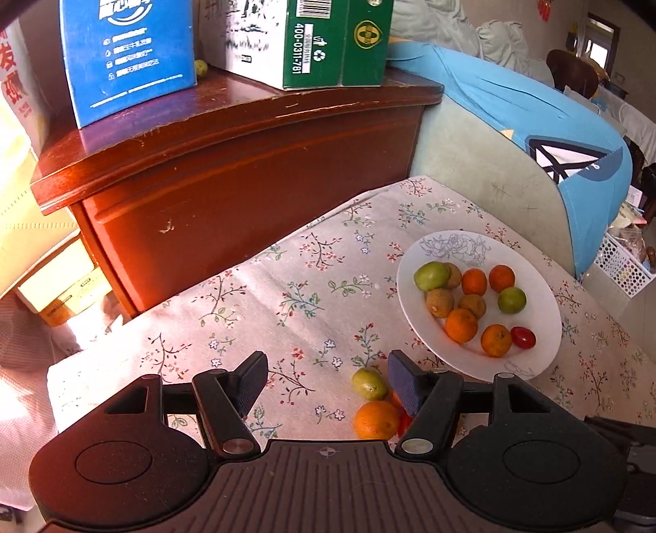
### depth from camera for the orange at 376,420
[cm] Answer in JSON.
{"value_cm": 19.9}

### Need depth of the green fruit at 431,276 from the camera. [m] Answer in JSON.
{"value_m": 0.285}

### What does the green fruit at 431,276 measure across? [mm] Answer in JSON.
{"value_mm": 26}

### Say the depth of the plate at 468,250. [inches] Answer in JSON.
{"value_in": 13.7}

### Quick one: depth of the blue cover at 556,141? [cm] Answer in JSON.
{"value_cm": 27.4}

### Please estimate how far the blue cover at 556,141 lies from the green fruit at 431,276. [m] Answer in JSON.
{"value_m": 0.254}

